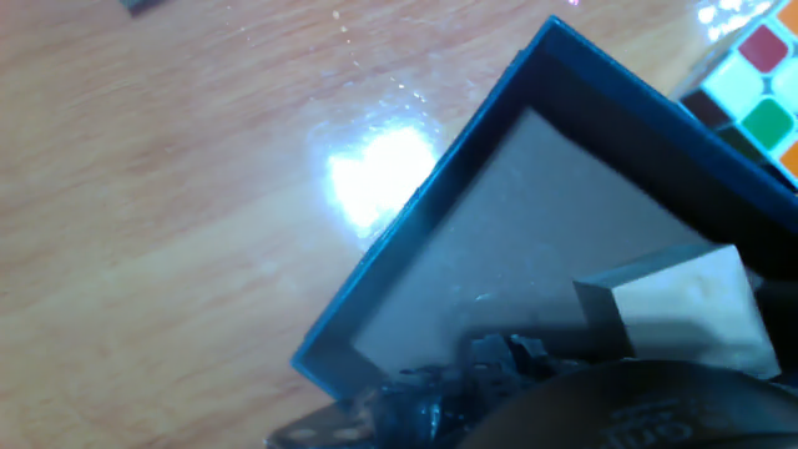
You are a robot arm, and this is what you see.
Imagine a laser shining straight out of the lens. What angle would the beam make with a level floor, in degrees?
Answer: 86°
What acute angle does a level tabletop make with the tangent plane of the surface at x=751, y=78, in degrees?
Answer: 2°
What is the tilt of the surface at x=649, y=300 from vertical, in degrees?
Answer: 90°
